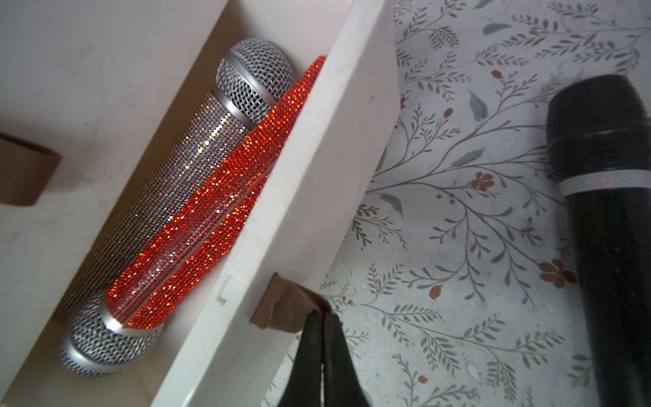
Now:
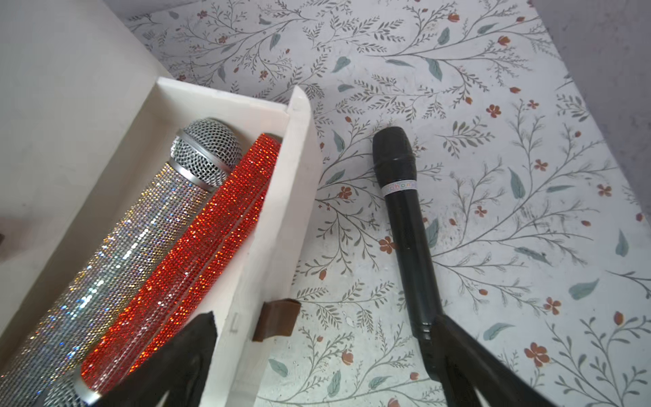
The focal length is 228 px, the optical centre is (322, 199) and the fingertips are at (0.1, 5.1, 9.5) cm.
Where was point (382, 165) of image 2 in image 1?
[570, 143]
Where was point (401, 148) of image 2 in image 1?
[625, 113]
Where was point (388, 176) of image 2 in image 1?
[579, 161]
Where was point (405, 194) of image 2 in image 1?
[624, 196]
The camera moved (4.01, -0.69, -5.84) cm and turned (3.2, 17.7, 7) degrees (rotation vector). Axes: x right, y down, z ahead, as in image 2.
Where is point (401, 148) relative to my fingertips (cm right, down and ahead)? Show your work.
In image 1: (625, 113)
Lens distortion: small
Corrected for the turn = (625, 113) rotated by (-3.2, -17.7, -7) degrees = (473, 125)
Disparity in x = 473 − 401 = 72 px
Pixels from centre = 473 − 322 = 151 px
Depth = (focal length × move right − pixels from centre × move ahead) / disparity = (228 × 4.01 − 151 × (-5.84)) / 72 = (914.28 − (-881.84)) / 72 = 1796.12 / 72 = 24.9 cm
Right of the camera ≈ 8.7 cm
Down from the camera ≈ -5.2 cm
Offset = (right, down, depth) − fingertips = (8.7, -5.2, 24.9) − (0.1, 5.1, 9.5) = (8.6, -10.3, 15.4) cm
Is that point where the fingertips would close? no
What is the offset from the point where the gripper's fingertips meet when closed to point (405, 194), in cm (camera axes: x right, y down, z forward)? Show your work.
In image 1: (624, 196)
Lens distortion: small
Corrected for the turn = (624, 196) rotated by (-3.2, -17.7, -7) degrees = (482, 184)
Disparity in x = 482 − 405 = 77 px
Pixels from centre = 482 − 322 = 160 px
Depth = (focal length × move right − pixels from centre × move ahead) / disparity = (228 × 4.01 − 160 × (-5.84)) / 77 = (914.28 − (-934.4)) / 77 = 1848.68 / 77 = 24.0 cm
Right of the camera = (x − centre x) × depth / focal length = (405 − 322) × 24.0 / 228 = 8.7 cm
Down from the camera = (y − centre y) × depth / focal length = (194 − 199) × 24.0 / 228 = -0.5 cm
Offset = (right, down, depth) − fingertips = (8.7, -0.5, 24.0) − (0.1, 5.1, 9.5) = (8.6, -5.6, 14.5) cm
Is that point where the fingertips would close? no
